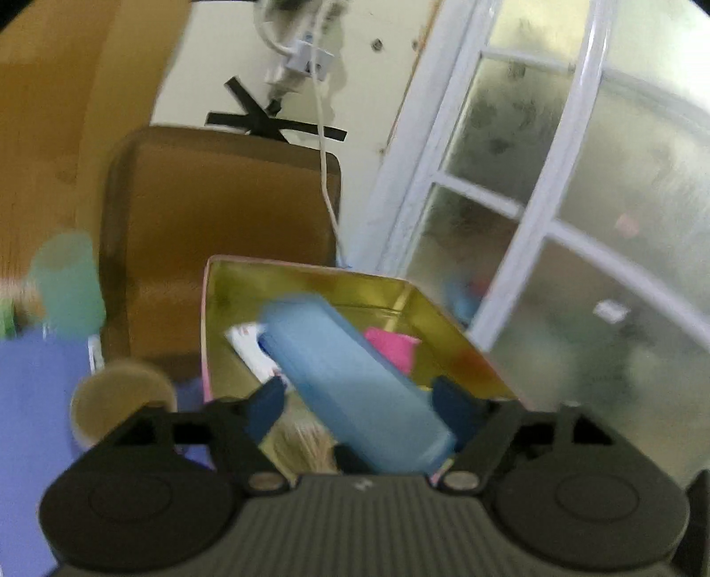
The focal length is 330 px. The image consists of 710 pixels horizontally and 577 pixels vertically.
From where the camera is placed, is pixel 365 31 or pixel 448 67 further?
pixel 448 67

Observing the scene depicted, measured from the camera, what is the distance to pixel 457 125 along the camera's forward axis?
43.6cm

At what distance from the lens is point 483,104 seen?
402 millimetres

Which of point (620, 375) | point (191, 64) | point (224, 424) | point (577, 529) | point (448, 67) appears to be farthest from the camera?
point (448, 67)

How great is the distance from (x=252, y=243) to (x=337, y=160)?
0.169m

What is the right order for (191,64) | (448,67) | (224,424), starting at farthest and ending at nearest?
(448,67) → (191,64) → (224,424)

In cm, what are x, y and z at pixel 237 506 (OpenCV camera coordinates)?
(-2.3, 3.7, 4.8)

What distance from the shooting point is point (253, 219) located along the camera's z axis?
39.0 centimetres

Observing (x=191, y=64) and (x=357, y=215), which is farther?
(x=357, y=215)

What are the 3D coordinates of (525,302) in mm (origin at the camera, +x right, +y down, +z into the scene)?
(204, 2, 380)

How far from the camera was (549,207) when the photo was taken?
0.352 meters

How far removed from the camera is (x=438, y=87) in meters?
0.412

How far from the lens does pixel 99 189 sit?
26.9cm

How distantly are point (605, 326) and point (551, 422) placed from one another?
1.114 feet

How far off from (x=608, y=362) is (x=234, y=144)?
527 millimetres

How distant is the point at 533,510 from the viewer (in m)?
0.044

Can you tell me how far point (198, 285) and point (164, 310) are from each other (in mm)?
55

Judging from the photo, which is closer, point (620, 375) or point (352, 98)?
point (620, 375)

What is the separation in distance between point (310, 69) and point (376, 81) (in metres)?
0.132

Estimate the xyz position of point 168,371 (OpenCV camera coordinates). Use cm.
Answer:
(-18.9, 6.8, 27.3)

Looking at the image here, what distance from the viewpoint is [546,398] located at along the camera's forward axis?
1.198 ft

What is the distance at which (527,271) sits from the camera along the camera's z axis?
0.377 meters

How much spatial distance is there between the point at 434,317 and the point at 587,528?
0.356m
